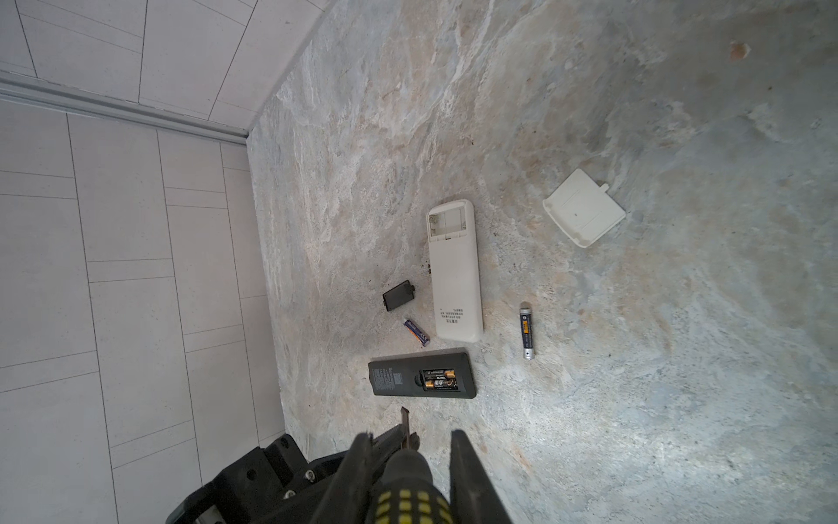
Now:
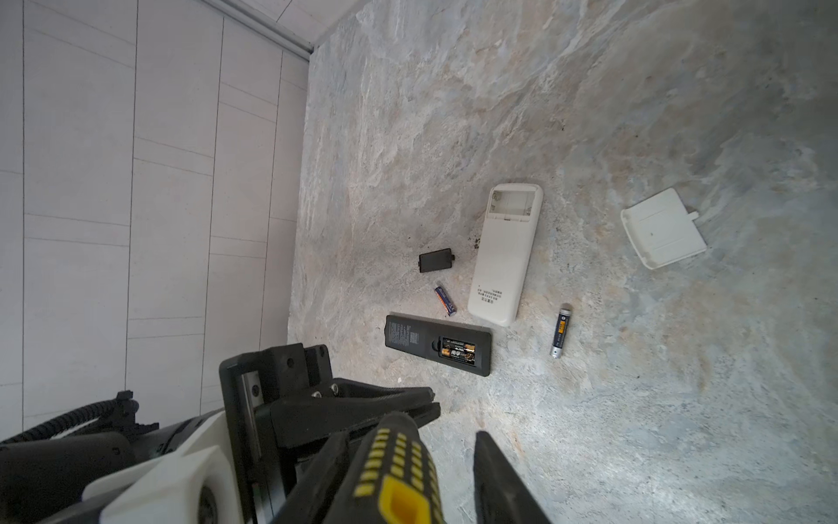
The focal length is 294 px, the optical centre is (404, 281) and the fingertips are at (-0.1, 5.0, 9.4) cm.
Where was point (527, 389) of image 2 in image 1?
[515, 399]
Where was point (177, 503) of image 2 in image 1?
out of view
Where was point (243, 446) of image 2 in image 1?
out of view
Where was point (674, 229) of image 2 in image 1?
[593, 205]
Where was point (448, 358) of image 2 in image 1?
[433, 390]
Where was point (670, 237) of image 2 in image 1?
[592, 213]
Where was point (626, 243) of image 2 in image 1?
[557, 230]
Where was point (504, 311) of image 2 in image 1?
[471, 327]
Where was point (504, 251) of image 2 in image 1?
[454, 269]
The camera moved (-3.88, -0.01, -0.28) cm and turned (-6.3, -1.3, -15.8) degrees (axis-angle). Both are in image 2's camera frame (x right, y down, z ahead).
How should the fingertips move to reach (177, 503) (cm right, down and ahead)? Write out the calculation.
Match in image 1: out of view, so can't triangulate
Depth by eye ≈ 8.6 cm
Right of the camera ≈ -6.7 cm
Down from the camera ≈ 6.1 cm
Offset = (right, down, depth) - fingertips = (-6.7, 6.1, 8.6) - (-0.1, 5.0, 9.4) = (-6.6, 1.1, -0.8) cm
Between the fingers? no
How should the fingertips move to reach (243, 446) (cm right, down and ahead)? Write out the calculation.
Match in image 1: out of view, so can't triangulate
Depth by eye ≈ 14.7 cm
Right of the camera ≈ -8.0 cm
Down from the camera ≈ 7.7 cm
Offset = (right, down, depth) - fingertips = (-8.0, 7.7, 14.7) - (-0.1, 5.0, 9.4) = (-7.9, 2.7, 5.3) cm
Between the fingers? no
